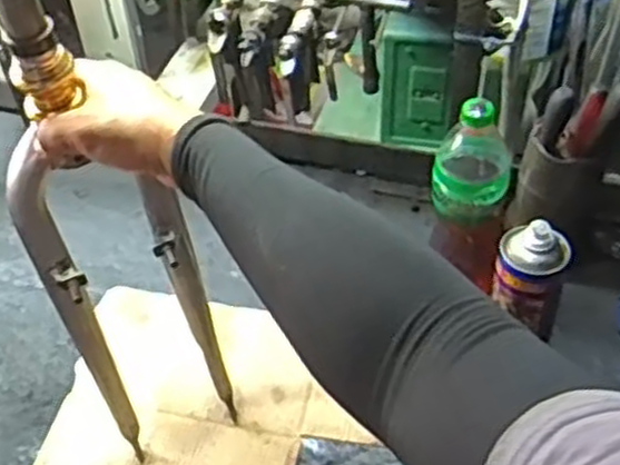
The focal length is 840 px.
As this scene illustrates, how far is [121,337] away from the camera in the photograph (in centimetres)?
100.1

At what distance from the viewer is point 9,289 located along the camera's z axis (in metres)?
1.047

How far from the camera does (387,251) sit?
469 mm

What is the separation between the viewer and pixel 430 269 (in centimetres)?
45.7

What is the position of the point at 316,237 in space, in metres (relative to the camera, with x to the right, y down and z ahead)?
(0.004, 0.003, 0.490)

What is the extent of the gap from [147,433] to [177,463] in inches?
2.17

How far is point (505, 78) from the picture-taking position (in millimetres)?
945

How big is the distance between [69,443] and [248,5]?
52.0cm

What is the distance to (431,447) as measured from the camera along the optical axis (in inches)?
16.17

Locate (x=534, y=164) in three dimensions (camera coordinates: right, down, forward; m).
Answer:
(0.247, -0.075, 0.928)

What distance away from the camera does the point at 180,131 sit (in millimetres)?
565

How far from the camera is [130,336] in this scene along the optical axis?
3.286 feet

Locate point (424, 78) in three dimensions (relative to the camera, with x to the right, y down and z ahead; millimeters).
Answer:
(157, -212, 1162)

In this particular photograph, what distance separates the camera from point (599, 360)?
93.8 cm
